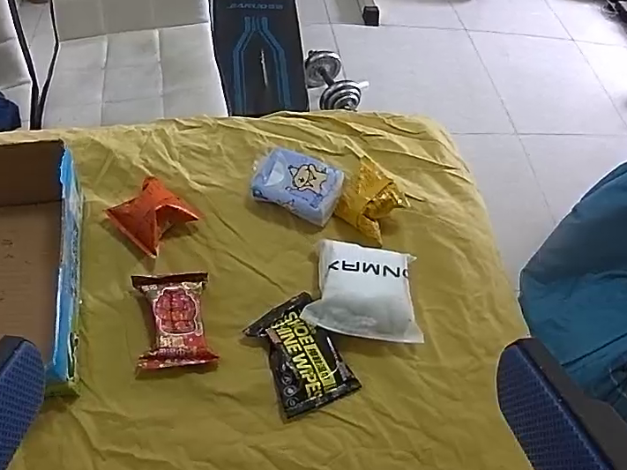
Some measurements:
If the red packet at (176, 320) and the yellow pouch at (367, 196) were packed into a tray keeping their left-to-right order from the photo, which end would the red packet at (176, 320) go in, right or left?
=> Left.
If the robot clears objects from right to left in the image, which does it pick first, the light blue pack at (300, 187) or the orange pouch at (150, 218)?
=> The light blue pack.
Were the white pack at (367, 289) and the orange pouch at (150, 218) swapped, would the camera then see the orange pouch at (150, 218) to the left or right of the white pack at (367, 289)?
=> Right.
Suppose this photo were printed on window glass so it reads correctly from indoors. Seen from indoors, is the red packet at (176, 320) to the left or right of the black wipes packet at (305, 356)?
=> Left.
